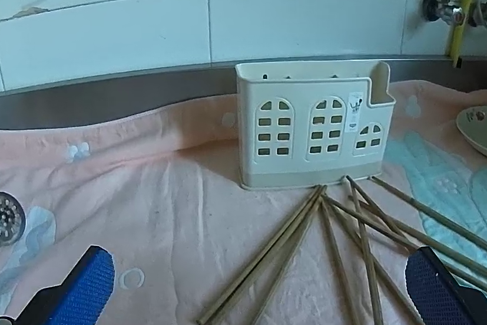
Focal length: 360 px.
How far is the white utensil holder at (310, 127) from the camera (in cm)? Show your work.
Real size ≈ 15.5 cm
Edge pixels: (314, 60), (319, 185)
Size in pixels = √((319 - 314)² + (185 - 60)²) = 125 px
Depth = focal length · real size / size in pixels = 360 · 15.5 / 125 = 44.6 cm
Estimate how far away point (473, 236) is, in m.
0.351
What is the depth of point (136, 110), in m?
0.497
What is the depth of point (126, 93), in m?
0.484
